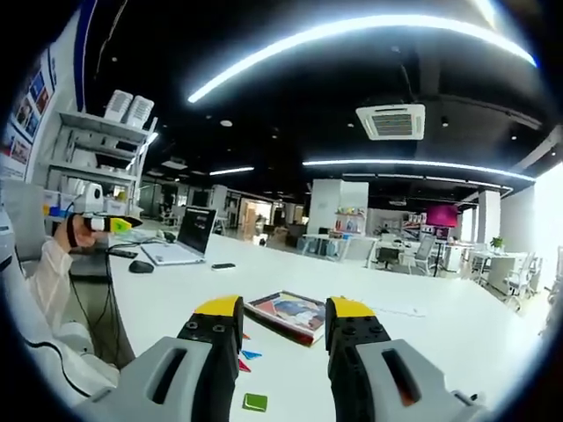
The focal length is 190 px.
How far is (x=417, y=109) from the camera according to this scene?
4.904 ft

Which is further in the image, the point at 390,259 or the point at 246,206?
the point at 246,206

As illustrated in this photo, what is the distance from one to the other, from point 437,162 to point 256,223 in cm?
470.4

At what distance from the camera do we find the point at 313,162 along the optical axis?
420.5 centimetres

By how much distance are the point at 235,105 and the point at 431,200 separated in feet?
16.63

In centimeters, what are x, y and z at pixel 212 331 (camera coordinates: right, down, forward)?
(-3.3, 5.4, 6.7)

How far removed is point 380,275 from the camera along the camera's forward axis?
85.7 centimetres

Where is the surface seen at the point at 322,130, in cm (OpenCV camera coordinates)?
(67.0, -145.5, 304.2)

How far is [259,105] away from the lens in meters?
2.63

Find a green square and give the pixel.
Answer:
(255, 402)

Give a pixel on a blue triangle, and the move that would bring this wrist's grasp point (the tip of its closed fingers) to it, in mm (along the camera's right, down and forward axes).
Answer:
(252, 355), offset (-69, 199, 127)

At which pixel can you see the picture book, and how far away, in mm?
(289,310), 417 mm

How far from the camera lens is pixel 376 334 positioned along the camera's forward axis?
0.06m

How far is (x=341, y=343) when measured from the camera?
0.208ft

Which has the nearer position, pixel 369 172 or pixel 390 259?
pixel 390 259

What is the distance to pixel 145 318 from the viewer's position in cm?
26.2

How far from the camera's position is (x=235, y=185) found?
5.12m

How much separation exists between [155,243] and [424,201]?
17.910 ft

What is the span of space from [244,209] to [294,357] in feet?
16.38

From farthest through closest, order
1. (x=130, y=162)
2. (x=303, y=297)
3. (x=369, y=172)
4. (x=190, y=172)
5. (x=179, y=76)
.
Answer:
(x=190, y=172) → (x=369, y=172) → (x=130, y=162) → (x=179, y=76) → (x=303, y=297)
